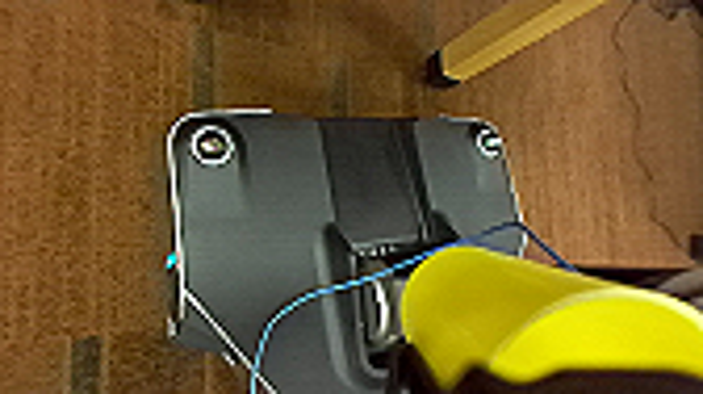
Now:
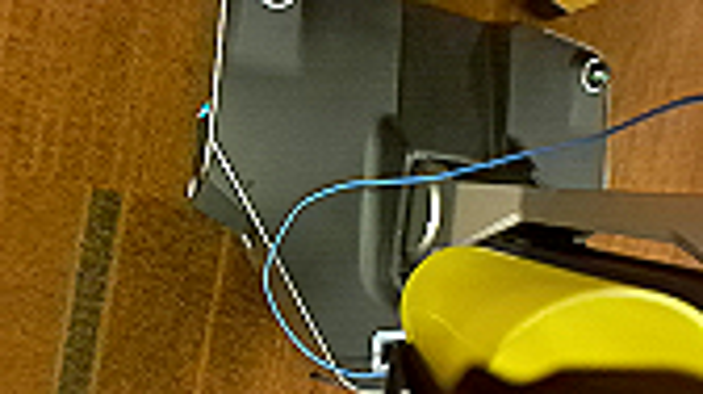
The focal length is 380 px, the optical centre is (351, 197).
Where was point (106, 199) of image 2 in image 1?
[86, 345]
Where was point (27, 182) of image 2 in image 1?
[5, 351]
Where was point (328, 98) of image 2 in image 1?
[275, 224]
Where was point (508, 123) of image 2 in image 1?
[430, 200]
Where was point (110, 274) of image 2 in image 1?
out of view
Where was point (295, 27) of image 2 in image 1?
[235, 175]
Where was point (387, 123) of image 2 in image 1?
[328, 231]
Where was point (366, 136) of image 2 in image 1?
[313, 246]
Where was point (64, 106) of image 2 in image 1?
[33, 270]
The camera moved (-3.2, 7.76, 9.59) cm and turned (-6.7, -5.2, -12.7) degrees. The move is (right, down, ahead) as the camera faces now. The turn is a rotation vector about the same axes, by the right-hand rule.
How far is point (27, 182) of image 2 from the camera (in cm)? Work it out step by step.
Match in image 1: (5, 351)
Lens distortion: small
Without the rotation = (5, 351) rotated by (6.7, 5.2, 12.7) degrees = (54, 225)
Shift in y = 225 − 182 = 43 px
Pixels from centre = 225 − 197 = 28 px
Depth = (focal length × move down − pixels from centre × move ahead) / shift = (380 × 7.76 − 28 × 9.59) / 43 = (2948.8 − 268.52) / 43 = 2680.28 / 43 = 62.3 cm
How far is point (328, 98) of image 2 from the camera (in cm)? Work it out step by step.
Match in image 1: (275, 224)
Lens distortion: small
Without the rotation = (275, 224) rotated by (6.7, 5.2, 12.7) degrees = (311, 166)
Shift in y = 166 − 98 = 68 px
Pixels from centre = 166 − 197 = -31 px
Depth = (focal length × move down − pixels from centre × move ahead) / shift = (380 × 7.76 − (-31) × 9.59) / 68 = (2948.8 − (-297.29)) / 68 = 3246.09 / 68 = 47.7 cm
